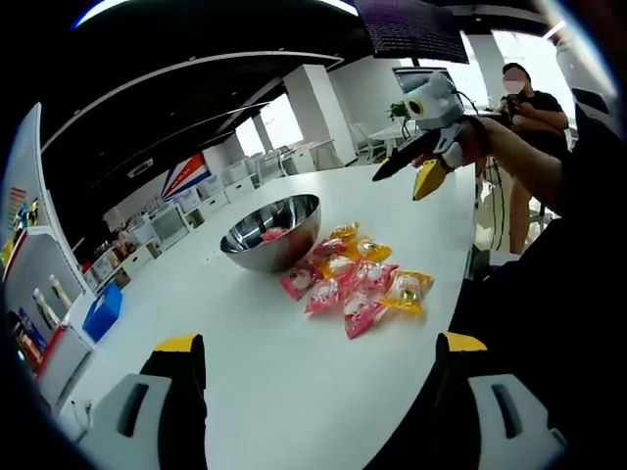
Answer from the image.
measured depth of the spot at [255, 162]: 2.5 meters
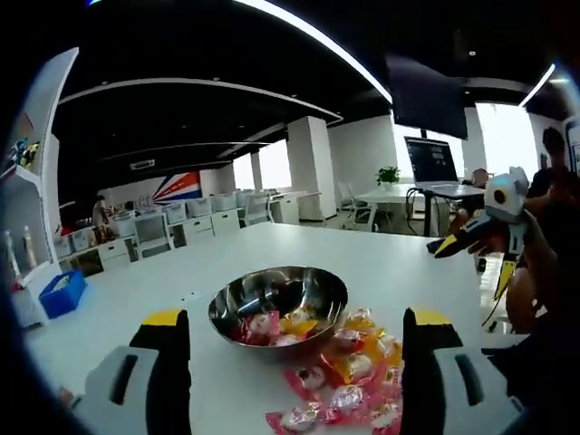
measured depth of the spot at [156, 167]: 5.3 meters
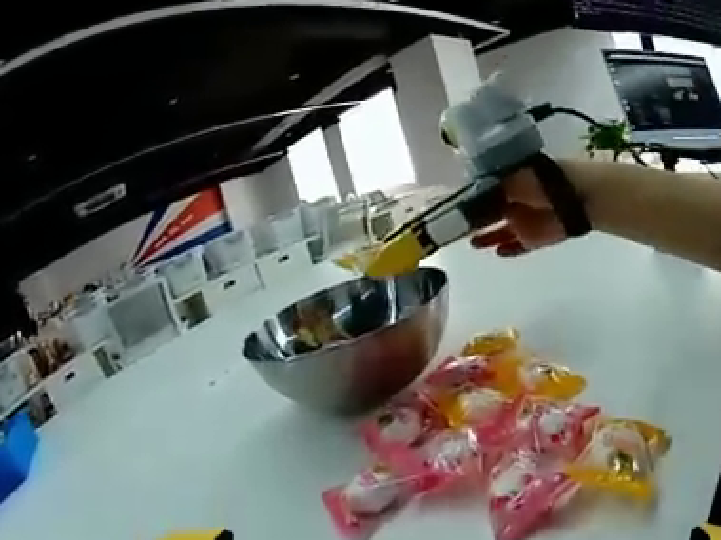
measured depth of the spot at [330, 272]: 1.1 meters
